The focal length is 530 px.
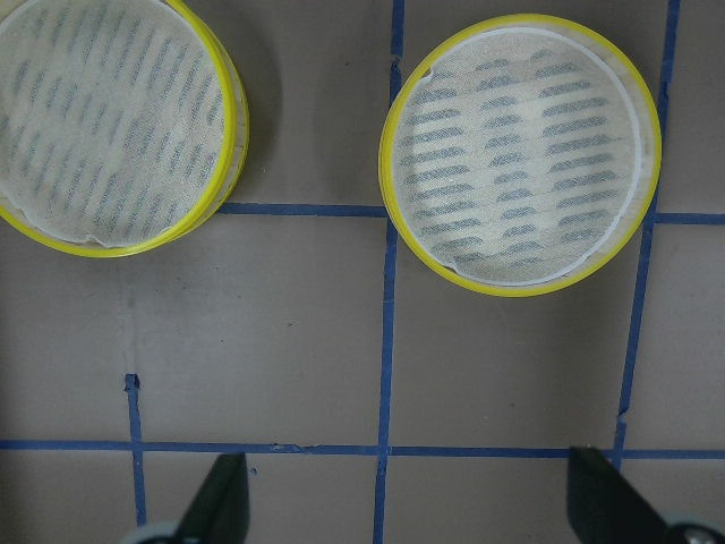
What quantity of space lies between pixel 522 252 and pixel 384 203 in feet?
0.424

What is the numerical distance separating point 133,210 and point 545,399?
0.416 metres

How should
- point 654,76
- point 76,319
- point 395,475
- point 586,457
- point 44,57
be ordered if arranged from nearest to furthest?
1. point 586,457
2. point 44,57
3. point 654,76
4. point 76,319
5. point 395,475

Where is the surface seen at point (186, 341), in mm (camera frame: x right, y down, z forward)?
(-167, 64, 495)

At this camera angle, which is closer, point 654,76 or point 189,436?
point 654,76

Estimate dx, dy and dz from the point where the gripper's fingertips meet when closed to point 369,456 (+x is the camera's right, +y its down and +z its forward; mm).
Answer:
(-6, 122, 359)

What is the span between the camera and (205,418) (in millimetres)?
509

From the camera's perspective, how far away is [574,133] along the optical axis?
1.454ft

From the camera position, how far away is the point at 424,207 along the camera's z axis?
1.474 feet

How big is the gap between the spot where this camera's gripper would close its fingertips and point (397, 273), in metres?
0.333

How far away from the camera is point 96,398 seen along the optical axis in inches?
19.79

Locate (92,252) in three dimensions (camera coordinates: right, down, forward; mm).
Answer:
(-215, -17, 416)

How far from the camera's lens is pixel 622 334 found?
50.1cm

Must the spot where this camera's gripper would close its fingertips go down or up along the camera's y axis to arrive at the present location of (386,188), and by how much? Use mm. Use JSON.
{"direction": "up", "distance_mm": 127}

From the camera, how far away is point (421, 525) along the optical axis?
535 millimetres

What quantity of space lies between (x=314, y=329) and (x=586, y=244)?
0.836ft

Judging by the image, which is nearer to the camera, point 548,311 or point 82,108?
point 82,108

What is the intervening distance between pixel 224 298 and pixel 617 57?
1.257ft

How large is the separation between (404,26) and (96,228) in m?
0.311

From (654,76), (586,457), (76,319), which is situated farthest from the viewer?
(76,319)

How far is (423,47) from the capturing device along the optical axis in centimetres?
45.2

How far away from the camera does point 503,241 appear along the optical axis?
18.06 inches

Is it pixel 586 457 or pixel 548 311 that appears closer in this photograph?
pixel 586 457

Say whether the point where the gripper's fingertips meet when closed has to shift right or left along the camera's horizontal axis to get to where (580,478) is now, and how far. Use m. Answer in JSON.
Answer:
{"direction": "right", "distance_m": 0.045}

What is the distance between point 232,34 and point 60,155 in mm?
174

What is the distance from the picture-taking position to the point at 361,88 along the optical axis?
0.457 metres

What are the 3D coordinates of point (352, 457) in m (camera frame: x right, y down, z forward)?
(-0.011, 0.181, 0.520)
